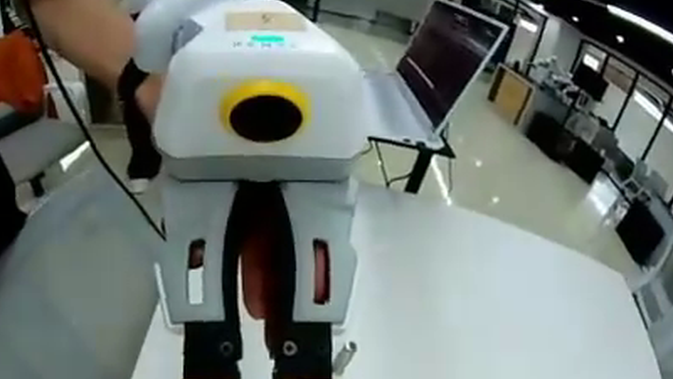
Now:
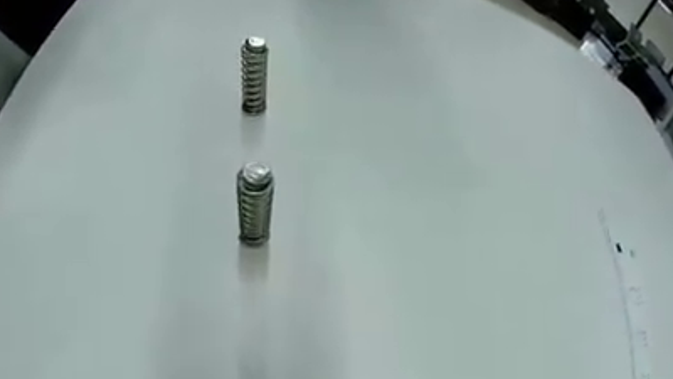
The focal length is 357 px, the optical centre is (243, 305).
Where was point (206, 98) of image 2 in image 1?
hidden
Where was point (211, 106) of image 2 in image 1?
hidden
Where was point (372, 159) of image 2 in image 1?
out of view
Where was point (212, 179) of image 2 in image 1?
out of view
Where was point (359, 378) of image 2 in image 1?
out of view
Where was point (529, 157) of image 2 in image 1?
out of view
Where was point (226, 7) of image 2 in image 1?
hidden
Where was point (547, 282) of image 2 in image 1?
out of view
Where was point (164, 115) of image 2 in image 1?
hidden
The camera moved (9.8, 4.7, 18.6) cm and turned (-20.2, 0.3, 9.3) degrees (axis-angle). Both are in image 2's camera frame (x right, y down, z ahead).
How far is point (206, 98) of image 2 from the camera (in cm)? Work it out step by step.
Same point in image 1: hidden, so can't triangulate
Depth ≈ 22.1 cm
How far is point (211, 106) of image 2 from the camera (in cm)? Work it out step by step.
Same point in image 1: hidden, so can't triangulate
Depth ≈ 21.8 cm
